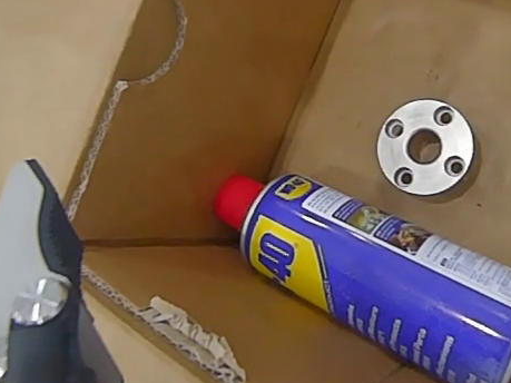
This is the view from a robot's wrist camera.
<question>Which of the round metal flange near (425, 147) or the red cap near (237, 193) would come nearer the other if slid leftward in the camera's view?</question>
<answer>the round metal flange</answer>
<question>After a horizontal flip of the picture, would the round metal flange near (425, 147) sit further to the right or left than the red cap near (237, 193)?</question>
<answer>left</answer>
<question>In top-left-origin pixel coordinates, is the y of the red cap near (237, 193) minus the y of the spray can near (460, 315) positive or negative?</question>
<answer>negative</answer>
<question>Suppose the picture is drawn on a screen starting at its top row. Which shows up first, the round metal flange near (425, 147) or the spray can near (460, 315)?</question>
<answer>the round metal flange</answer>
